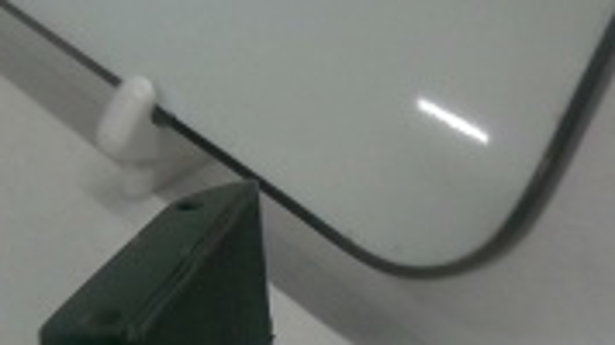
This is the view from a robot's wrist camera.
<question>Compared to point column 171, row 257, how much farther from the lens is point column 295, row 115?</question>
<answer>About 10.8cm.</answer>
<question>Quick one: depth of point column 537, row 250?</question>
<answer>About 20.7cm.</answer>
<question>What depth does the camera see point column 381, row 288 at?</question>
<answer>About 20.2cm.</answer>
